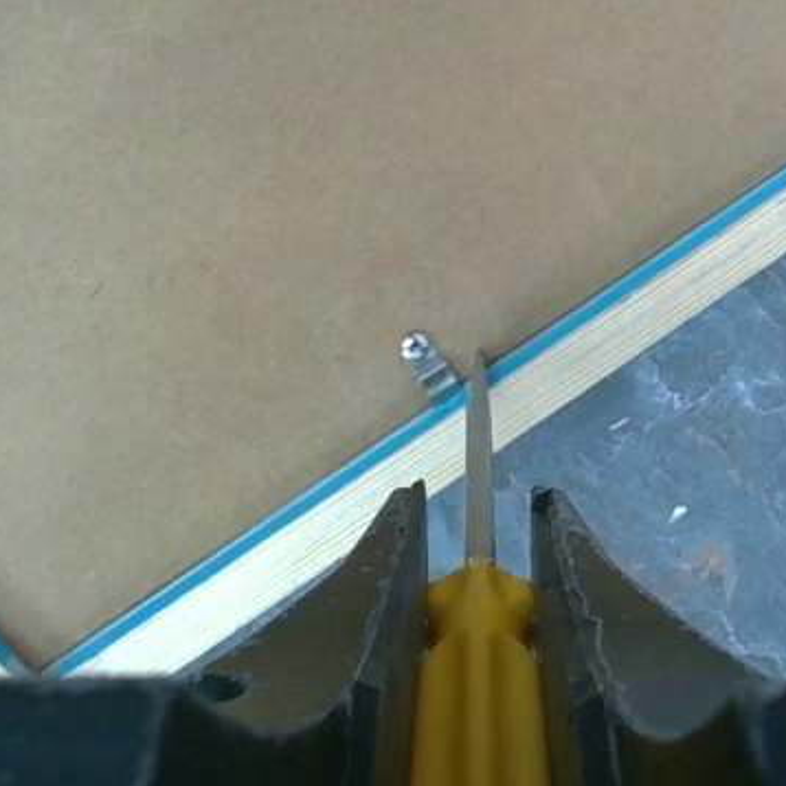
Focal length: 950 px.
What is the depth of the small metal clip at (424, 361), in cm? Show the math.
Physical size ≈ 1.7 cm
Edge pixels: (404, 336), (449, 393)
Size in the image = sqrt((449 - 404)^2 + (393 - 336)^2) = 73 px
Depth = focal length * physical size / size in the image = 950 * 1.7 / 73 = 22.1 cm
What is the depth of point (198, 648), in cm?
22.1
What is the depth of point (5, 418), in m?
0.198
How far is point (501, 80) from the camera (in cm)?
20.8
